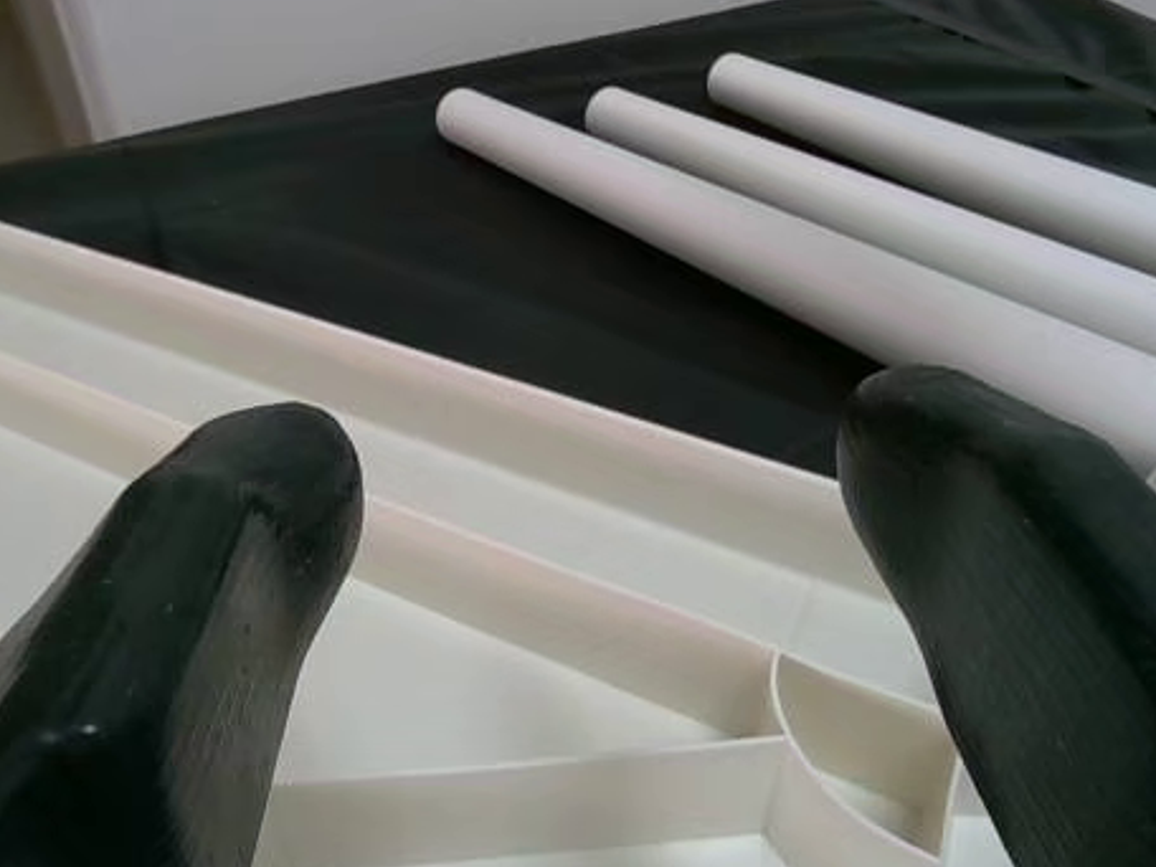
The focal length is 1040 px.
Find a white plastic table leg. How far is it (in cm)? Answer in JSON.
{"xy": [893, 308], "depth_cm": 31.5}
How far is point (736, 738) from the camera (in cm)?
21.0
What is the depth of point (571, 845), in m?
0.208
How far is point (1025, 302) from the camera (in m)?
0.333
